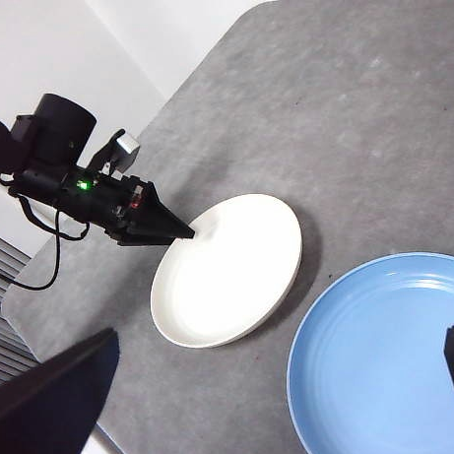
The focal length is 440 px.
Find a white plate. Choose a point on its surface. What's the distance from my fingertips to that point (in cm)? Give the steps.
Where the fingertips would meet: pixel (285, 341), depth ≈ 12.3 cm
White plate: pixel (222, 281), depth ≈ 51.2 cm
Forward = object depth − fingertip depth = 51.2 − 12.3 = 38.9 cm
Right of the fingertips ≈ -7.0 cm
Down from the fingertips ≈ 2.4 cm
Straight-line distance = √(forward² + right² + down²) = √(38.9² + (-7.0)² + 2.4²) = 39.6 cm
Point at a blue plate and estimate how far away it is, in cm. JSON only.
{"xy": [375, 408], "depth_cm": 35.3}
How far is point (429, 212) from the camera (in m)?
0.44
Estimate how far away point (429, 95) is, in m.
0.54
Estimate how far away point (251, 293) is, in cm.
47.6
